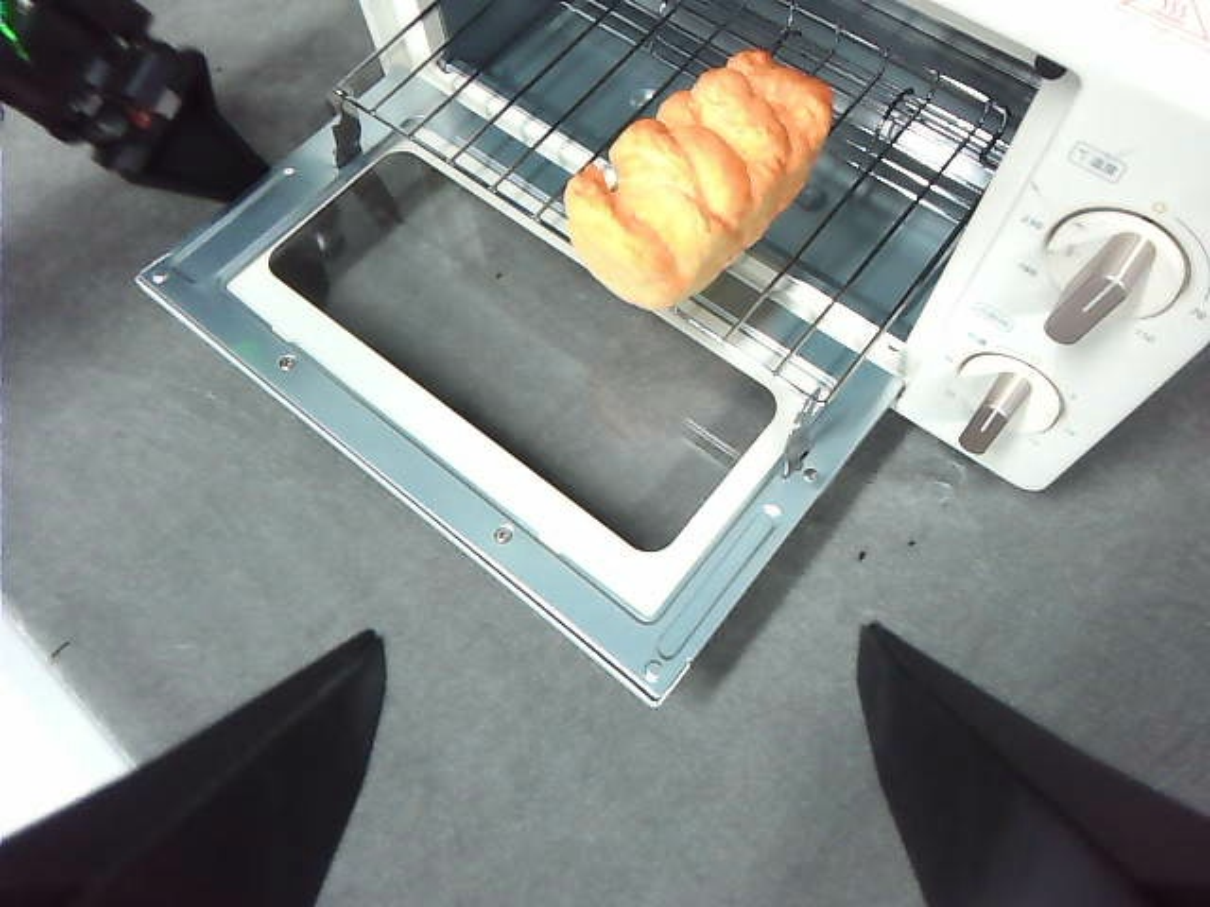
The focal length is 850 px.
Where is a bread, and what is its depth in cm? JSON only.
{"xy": [708, 171], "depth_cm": 29.3}
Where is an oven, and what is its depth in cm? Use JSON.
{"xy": [985, 269], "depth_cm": 26.5}
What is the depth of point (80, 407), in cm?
39.7
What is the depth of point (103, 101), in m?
0.340
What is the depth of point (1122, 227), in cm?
22.1
